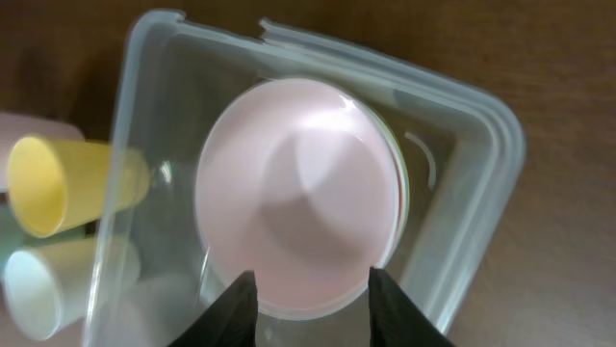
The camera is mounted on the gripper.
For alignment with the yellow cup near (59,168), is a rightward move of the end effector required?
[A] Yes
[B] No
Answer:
[B]
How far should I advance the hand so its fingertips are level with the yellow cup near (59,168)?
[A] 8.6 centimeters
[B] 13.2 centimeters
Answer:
[B]
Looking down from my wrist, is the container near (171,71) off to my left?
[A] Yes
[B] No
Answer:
[A]
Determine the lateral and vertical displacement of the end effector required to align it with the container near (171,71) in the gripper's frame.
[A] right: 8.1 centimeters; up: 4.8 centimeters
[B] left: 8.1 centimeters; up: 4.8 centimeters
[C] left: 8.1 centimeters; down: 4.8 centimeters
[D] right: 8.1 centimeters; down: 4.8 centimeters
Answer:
[B]
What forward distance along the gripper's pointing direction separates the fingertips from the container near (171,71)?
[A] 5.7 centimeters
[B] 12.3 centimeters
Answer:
[B]
